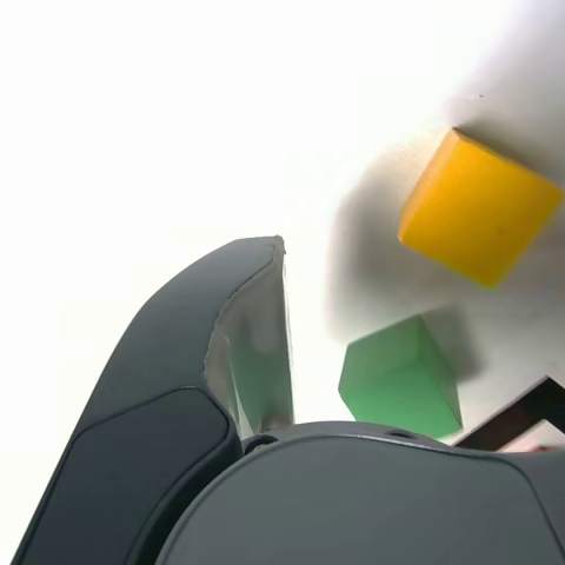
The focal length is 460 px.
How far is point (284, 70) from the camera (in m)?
0.189
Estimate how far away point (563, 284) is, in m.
0.197
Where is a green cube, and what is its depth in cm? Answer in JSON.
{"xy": [398, 379], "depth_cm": 18.9}
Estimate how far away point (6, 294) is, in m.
0.280
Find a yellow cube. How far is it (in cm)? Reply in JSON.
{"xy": [477, 206], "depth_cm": 15.4}
